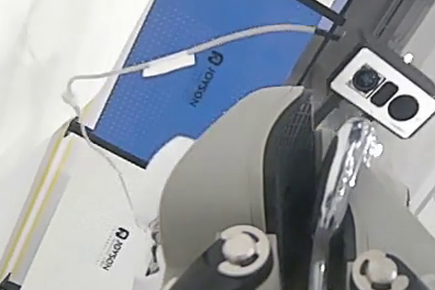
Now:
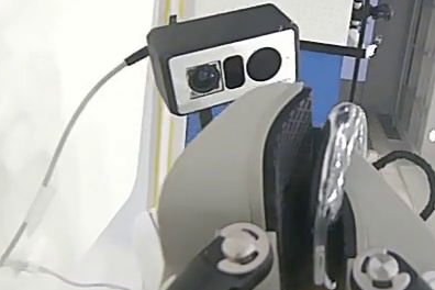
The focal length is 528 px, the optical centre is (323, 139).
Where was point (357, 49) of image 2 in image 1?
[338, 15]
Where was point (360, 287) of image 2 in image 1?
on the gripper
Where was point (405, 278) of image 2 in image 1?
on the gripper
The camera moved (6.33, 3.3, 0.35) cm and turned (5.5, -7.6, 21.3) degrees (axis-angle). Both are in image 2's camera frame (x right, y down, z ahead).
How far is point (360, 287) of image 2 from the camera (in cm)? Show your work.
In image 1: it moves with the camera, so can't triangulate
Depth by eye ≈ 8.7 cm
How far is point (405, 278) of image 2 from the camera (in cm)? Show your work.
In image 1: it moves with the camera, so can't triangulate
Depth by eye ≈ 8.8 cm
